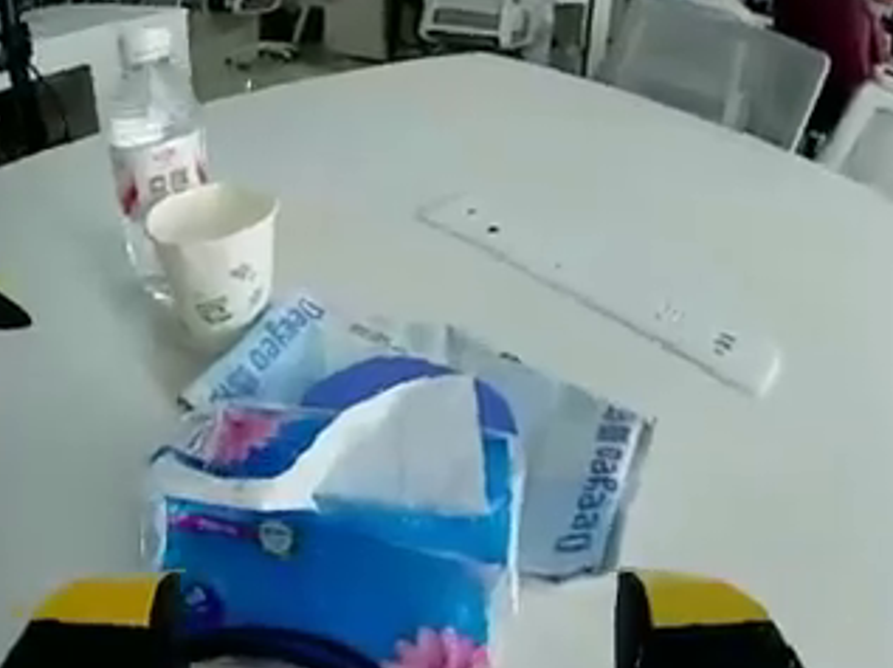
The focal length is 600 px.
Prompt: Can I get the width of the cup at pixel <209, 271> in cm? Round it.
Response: 6

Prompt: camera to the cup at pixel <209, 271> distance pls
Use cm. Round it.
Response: 30

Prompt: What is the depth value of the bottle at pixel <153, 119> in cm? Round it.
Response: 31

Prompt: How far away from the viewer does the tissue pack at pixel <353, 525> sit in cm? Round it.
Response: 19

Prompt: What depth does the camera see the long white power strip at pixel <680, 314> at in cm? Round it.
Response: 38

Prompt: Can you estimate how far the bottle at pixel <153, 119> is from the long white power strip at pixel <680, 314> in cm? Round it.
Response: 36

